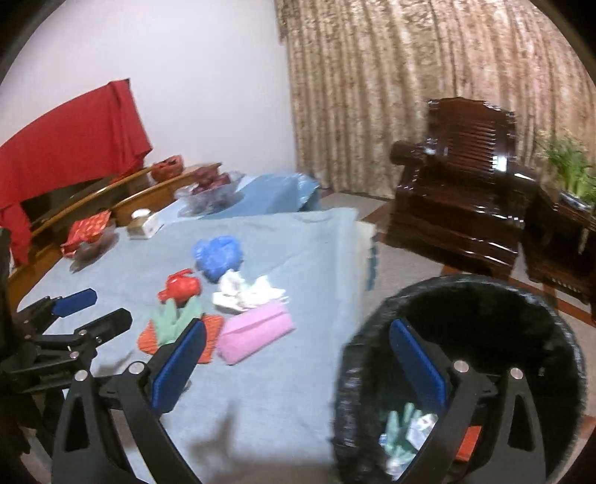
Depth to the surface at <438, 411>, please. Use a full sentence.
The range from the camera to the surface at <438, 411> is 5.3cm.
From the camera, how far is the surface at <478, 150>? Use a full sentence.
The depth of the surface at <478, 150> is 109.9cm.
What distance separates the surface at <438, 411> from the surface at <357, 188>? Use a full sentence.
distance from the surface at <438, 411> to the surface at <357, 188> is roughly 238.5cm
How much farther than the surface at <402, 278> is the surface at <403, 72> from the camera? Use a full sentence.
The surface at <403, 72> is more remote from the camera than the surface at <402, 278> by 23.9cm.
Compute the depth of the surface at <357, 188> in camera coordinates. Use a full sentence.
Seen from the camera, the surface at <357, 188> lies at a depth of 225.2cm.
Along the viewing direction, how far away is the surface at <128, 119>? Use a full sentence.
The camera is separated from the surface at <128, 119> by 93.1cm.
For this image, determine the depth of the surface at <316, 133>. Use a full sentence.
The estimated depth of the surface at <316, 133> from the camera is 225.3cm.
Estimate the real-world distance between the surface at <403, 72> and the surface at <316, 133>. Use a full sentence.
A straight line from the surface at <403, 72> to the surface at <316, 133> would be 118.9cm long.
